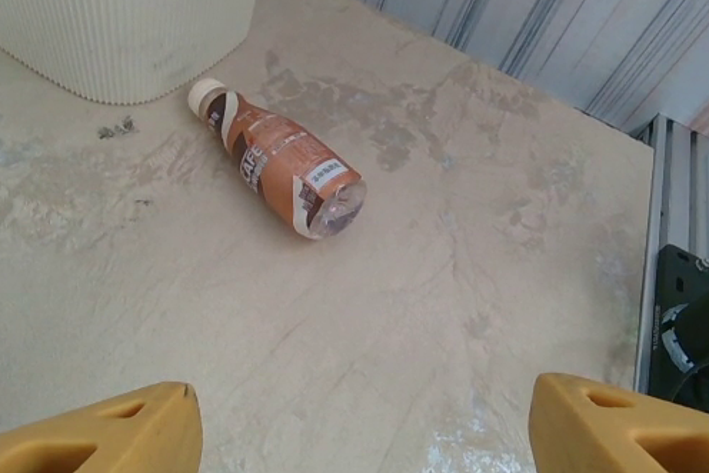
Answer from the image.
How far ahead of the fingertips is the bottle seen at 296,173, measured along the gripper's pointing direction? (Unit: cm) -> 27.3
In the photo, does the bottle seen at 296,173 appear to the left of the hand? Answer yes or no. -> yes
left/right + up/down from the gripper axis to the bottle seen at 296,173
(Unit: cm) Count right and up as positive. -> (-4.2, -7.7)
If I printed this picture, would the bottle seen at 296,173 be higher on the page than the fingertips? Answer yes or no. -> yes
